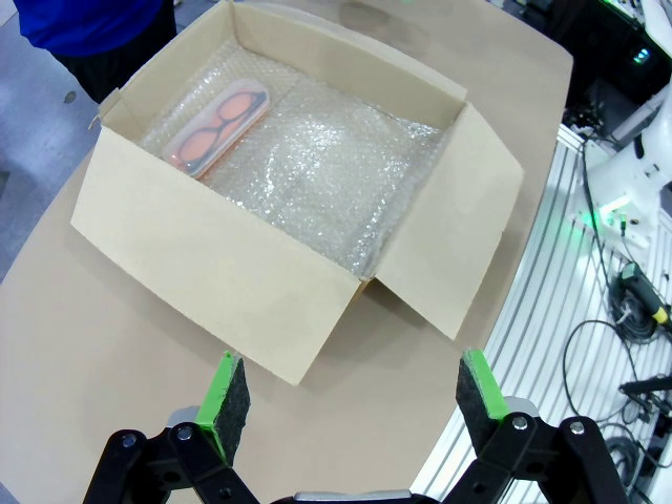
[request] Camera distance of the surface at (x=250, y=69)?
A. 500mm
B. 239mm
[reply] A
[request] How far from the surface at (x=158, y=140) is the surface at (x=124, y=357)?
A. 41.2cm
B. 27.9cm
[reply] B
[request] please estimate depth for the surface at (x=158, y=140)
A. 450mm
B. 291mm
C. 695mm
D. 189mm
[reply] A
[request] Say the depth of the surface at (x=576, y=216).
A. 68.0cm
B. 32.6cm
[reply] A
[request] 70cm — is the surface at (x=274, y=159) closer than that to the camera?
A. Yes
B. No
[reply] A
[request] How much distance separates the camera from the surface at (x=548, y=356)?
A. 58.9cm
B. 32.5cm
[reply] A
